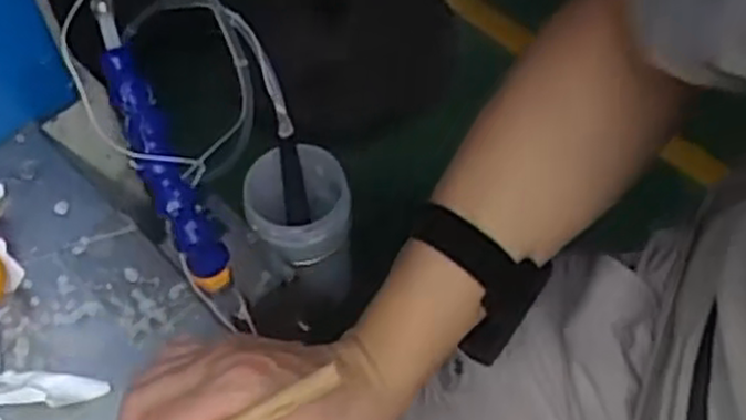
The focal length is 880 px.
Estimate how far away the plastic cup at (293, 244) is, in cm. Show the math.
Opposite edges: (309, 144), (309, 303)
Actual span ≈ 11.6 cm
Span in the image = 303 − 144 = 159 px
Depth = focal length × actual span / span in the image = 880 × 11.6 / 159 = 64.2 cm
